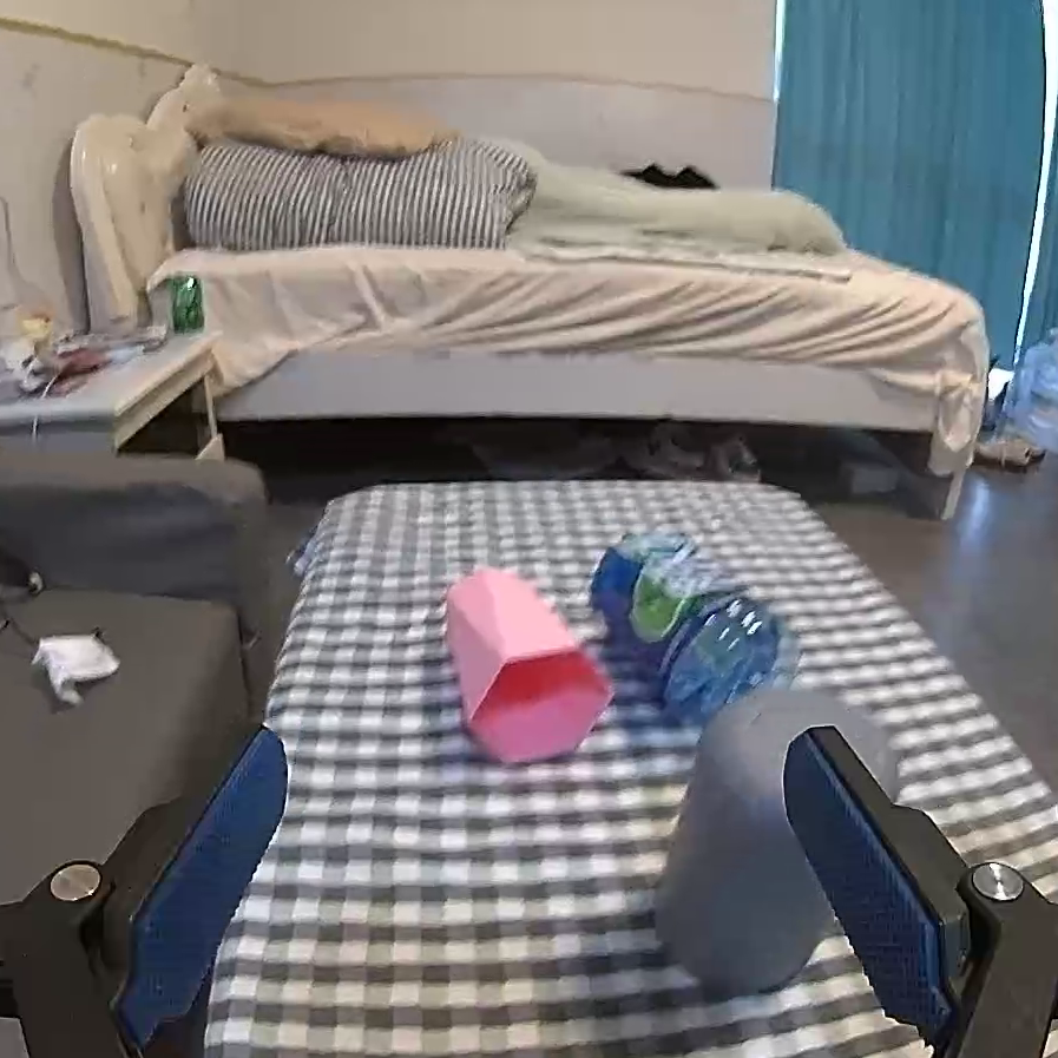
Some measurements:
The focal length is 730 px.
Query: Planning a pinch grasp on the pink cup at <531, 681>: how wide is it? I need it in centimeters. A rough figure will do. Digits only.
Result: 6
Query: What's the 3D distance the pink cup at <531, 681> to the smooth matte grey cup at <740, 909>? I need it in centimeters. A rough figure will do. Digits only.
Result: 14
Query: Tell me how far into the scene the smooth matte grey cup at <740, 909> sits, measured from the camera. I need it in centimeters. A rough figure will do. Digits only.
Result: 20
